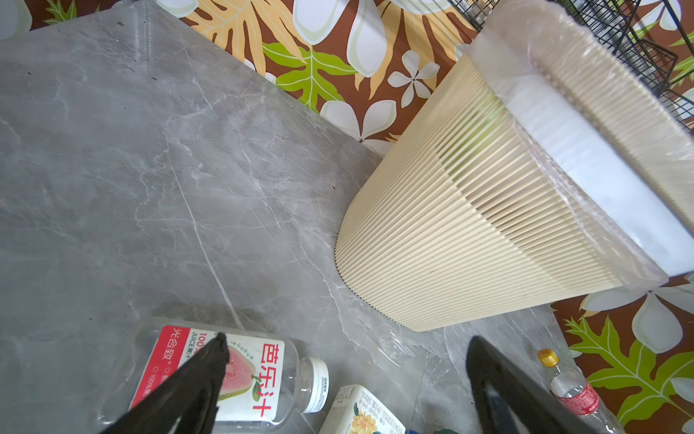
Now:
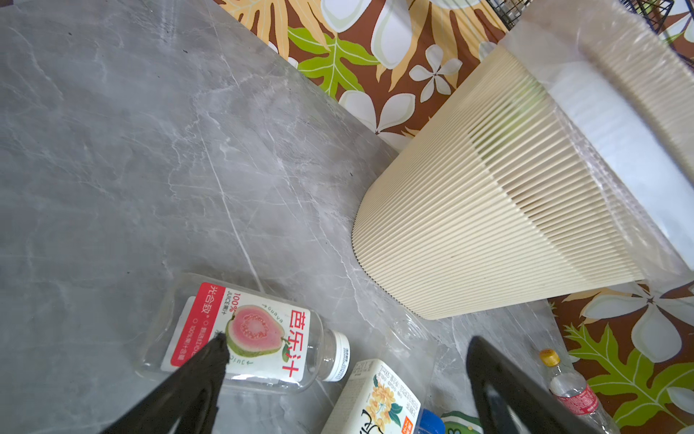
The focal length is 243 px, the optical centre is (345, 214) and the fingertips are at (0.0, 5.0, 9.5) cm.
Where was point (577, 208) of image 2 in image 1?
[548, 221]
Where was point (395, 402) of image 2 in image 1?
[377, 430]
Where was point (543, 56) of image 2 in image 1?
[500, 68]
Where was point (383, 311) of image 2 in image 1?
[369, 328]
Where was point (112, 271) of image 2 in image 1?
[73, 320]
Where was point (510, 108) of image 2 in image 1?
[472, 122]
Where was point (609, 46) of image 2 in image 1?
[560, 59]
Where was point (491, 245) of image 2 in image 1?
[467, 259]
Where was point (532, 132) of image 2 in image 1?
[495, 147]
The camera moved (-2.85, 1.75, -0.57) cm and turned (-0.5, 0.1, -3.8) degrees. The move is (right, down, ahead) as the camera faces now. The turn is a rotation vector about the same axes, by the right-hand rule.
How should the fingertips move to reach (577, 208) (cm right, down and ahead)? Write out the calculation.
In image 1: (548, 221)
Lens distortion: small
Corrected for the turn = (548, 221) rotated by (0.5, -0.1, 3.8) degrees = (546, 232)
Parallax in x = 546 - 577 = -31 px
Pixels from centre = 546 - 345 = 201 px
Depth = (focal length * move right - pixels from centre * move ahead) / parallax = (243 * (-2.85) - 201 * (-0.57)) / (-31) = (-692.55 - (-114.57)) / (-31) = -577.98 / (-31) = 18.6 cm
Right of the camera = (x - centre x) * depth / focal length = (577 - 345) * 18.6 / 243 = 17.8 cm
Down from the camera = (y - centre y) * depth / focal length = (208 - 214) * 18.6 / 243 = -0.5 cm
Offset = (right, down, depth) - fingertips = (17.8, -0.5, 18.6) - (0.0, 5.0, 9.5) = (17.8, -5.5, 9.1) cm
Between the fingers? no
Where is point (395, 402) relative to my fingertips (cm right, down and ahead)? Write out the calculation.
In image 1: (377, 430)
Lens distortion: small
Corrected for the turn = (377, 430) rotated by (0.5, -0.1, 3.8) degrees = (362, 428)
Parallax in x = 362 - 395 = -33 px
Pixels from centre = 362 - 345 = 17 px
Depth = (focal length * move right - pixels from centre * move ahead) / parallax = (243 * (-2.85) - 17 * (-0.57)) / (-33) = (-692.55 - (-9.69)) / (-33) = -682.86 / (-33) = 20.7 cm
Right of the camera ~ 4.3 cm
Down from the camera ~ 15.1 cm
Offset = (right, down, depth) - fingertips = (4.3, 15.1, 20.7) - (0.0, 5.0, 9.5) = (4.3, 10.1, 11.2) cm
Between the fingers? no
